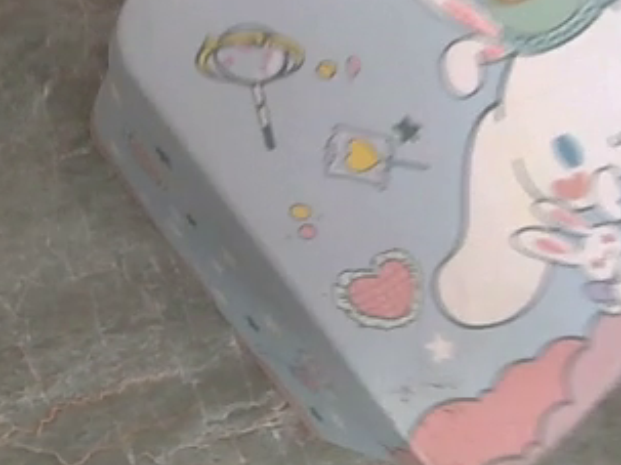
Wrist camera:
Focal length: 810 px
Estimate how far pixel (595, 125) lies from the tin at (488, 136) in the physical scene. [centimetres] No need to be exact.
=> 3 centimeters.
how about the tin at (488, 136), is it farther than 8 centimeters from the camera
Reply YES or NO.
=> YES.
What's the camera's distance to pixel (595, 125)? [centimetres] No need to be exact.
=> 19 centimeters.
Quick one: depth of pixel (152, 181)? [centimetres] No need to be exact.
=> 20 centimeters.
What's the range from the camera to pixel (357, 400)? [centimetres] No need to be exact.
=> 17 centimeters.
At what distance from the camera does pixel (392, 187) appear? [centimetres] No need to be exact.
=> 17 centimeters.
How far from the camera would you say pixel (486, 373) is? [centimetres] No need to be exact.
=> 17 centimeters.
